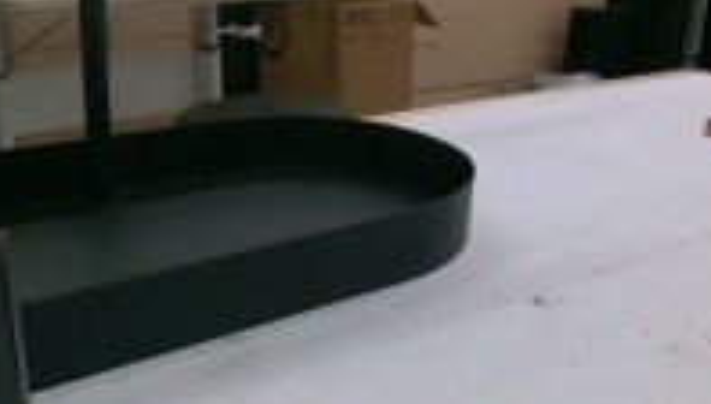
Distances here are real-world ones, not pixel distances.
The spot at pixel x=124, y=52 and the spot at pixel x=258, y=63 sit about 81.2cm from each other.
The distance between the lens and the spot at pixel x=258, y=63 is 277.0cm.
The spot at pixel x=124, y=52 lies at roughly 200.5cm from the camera.
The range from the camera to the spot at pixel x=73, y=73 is 191.9cm.
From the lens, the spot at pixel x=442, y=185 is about 38.1cm away.
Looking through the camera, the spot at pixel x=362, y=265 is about 29.0cm away.
